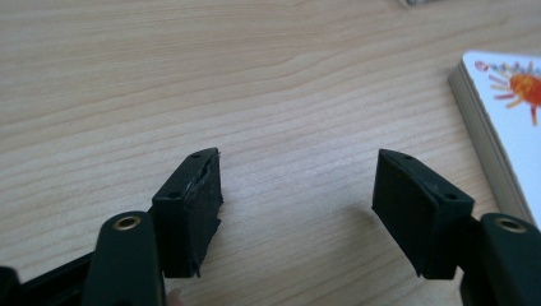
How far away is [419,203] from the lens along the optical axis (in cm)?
7.1

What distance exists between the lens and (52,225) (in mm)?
99

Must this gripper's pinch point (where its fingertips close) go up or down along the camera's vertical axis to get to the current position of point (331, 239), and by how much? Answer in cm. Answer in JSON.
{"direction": "down", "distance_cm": 2.5}

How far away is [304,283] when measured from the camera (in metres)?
0.095

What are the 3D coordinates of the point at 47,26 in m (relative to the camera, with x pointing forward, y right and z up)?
(0.155, -0.126, 0.072)

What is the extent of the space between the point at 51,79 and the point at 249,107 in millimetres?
98

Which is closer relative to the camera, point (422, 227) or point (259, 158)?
point (422, 227)

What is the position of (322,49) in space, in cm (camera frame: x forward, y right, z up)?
(15.9, 3.0, 6.0)

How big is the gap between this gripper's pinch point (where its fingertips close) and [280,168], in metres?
0.007

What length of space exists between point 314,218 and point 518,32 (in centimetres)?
19.4

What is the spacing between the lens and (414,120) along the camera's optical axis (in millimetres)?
136

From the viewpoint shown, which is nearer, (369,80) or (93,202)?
(93,202)

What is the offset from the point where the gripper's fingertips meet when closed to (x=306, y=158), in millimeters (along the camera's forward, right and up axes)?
(7, 6, 5)

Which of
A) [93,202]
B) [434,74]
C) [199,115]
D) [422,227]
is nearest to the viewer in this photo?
[422,227]

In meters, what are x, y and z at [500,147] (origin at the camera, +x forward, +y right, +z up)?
(0.115, 0.097, 0.003)

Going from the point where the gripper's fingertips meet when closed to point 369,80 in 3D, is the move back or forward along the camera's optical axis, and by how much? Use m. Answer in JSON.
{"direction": "forward", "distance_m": 0.034}

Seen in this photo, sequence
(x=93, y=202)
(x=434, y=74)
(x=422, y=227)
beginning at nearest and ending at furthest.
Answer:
(x=422, y=227), (x=93, y=202), (x=434, y=74)

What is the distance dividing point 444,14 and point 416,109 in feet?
0.315

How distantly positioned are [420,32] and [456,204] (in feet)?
0.493

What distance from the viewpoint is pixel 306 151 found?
0.123 metres

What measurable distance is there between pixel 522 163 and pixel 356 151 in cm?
6.4

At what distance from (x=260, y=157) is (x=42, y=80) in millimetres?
114

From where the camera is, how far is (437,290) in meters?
0.096

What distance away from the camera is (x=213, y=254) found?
0.098 m

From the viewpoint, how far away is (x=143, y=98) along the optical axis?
13.2cm

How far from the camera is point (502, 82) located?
134 millimetres

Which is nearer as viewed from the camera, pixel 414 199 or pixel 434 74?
pixel 414 199
